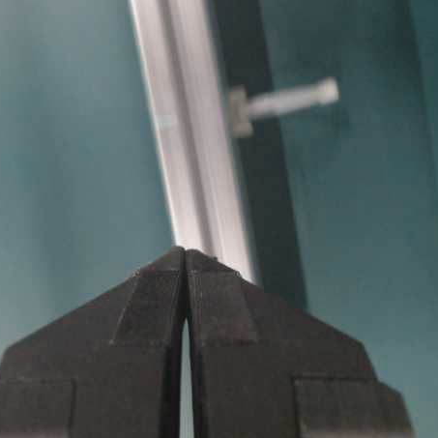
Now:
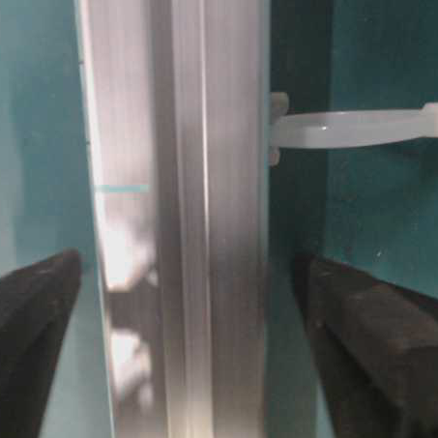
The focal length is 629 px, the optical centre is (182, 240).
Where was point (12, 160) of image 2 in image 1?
[116, 147]
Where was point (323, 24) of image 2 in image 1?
[262, 53]
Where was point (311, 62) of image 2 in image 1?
[260, 72]
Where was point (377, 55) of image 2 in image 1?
[293, 63]
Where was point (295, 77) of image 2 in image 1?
[253, 81]
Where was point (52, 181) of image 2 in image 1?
[137, 156]
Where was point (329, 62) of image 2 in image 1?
[268, 70]
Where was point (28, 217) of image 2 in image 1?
[127, 177]
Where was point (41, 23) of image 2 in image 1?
[125, 77]
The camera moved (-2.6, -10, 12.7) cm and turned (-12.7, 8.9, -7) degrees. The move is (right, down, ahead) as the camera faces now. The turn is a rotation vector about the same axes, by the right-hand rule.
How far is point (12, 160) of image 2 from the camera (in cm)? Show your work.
Match in image 1: (116, 147)
Lens distortion: small
Without the rotation = (116, 147) rotated by (12.7, -8.9, 7) degrees = (29, -22)
Disparity in y = -22 - 160 = -182 px
Pixels from centre = -22 - 240 = -262 px
Depth = (focal length * move down - pixels from centre * move ahead) / disparity = (629 * (-10) - (-262) * 12.7) / (-182) = (-6290 - (-3327.4)) / (-182) = -2962.6 / (-182) = 16.3 cm
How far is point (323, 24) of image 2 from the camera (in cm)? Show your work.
Match in image 1: (262, 53)
Lens distortion: small
Without the rotation = (262, 53) rotated by (12.7, -8.9, 7) degrees = (200, -103)
Disparity in y = -103 - 24 = -127 px
Pixels from centre = -103 - 240 = -343 px
Depth = (focal length * move down - pixels from centre * move ahead) / disparity = (629 * (-10) - (-343) * 12.7) / (-127) = (-6290 - (-4356.1)) / (-127) = -1933.9 / (-127) = 15.2 cm
